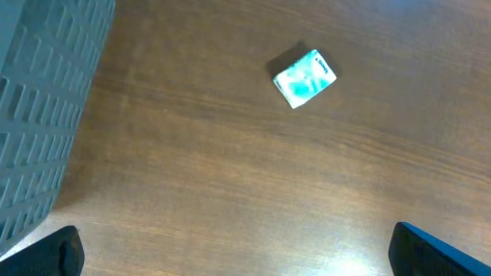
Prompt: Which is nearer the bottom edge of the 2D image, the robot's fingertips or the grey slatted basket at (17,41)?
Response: The robot's fingertips

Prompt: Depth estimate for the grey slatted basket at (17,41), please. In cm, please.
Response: 21.2 centimetres

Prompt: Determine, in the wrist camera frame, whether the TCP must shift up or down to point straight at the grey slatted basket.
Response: Up

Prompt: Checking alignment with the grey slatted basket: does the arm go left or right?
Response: Left

